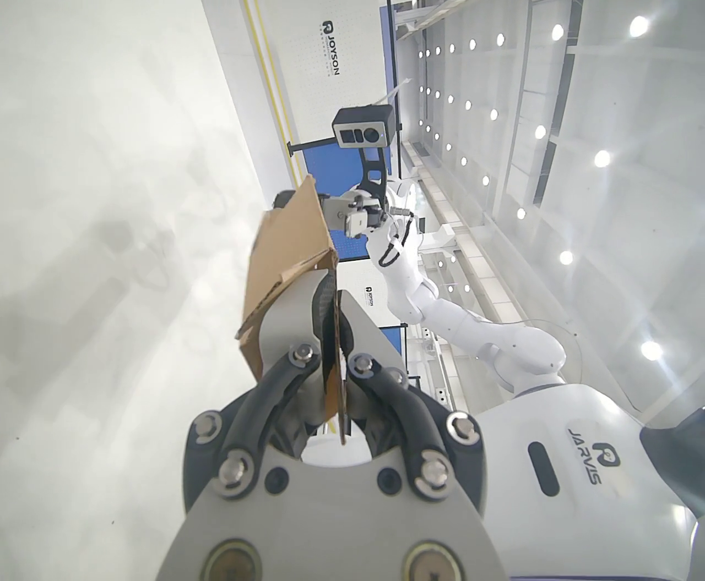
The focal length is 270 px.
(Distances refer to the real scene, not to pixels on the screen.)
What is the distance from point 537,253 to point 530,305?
0.95 meters

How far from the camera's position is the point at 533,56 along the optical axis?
371.9cm

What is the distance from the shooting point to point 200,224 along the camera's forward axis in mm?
367

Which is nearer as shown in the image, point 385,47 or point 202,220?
point 202,220

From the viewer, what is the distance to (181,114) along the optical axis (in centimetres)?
33.7

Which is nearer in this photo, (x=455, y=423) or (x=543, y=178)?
(x=455, y=423)

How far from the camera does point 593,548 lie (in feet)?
0.87

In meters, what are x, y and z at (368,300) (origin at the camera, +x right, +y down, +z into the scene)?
(0.496, 0.087, 4.125)

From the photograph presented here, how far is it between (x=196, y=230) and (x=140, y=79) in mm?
175

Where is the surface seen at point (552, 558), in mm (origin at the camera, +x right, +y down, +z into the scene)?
(267, 326, 285)

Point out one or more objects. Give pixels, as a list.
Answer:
- carton (286, 258)

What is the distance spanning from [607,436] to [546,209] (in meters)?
5.13

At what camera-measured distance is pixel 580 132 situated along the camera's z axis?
3.35 metres

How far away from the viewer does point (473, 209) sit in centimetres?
597.4

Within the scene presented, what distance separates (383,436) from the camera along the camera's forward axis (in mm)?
78

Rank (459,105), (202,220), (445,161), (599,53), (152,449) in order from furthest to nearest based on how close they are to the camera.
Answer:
1. (445,161)
2. (459,105)
3. (599,53)
4. (202,220)
5. (152,449)

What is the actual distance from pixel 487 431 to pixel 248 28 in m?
3.11

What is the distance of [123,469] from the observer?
21.7 centimetres
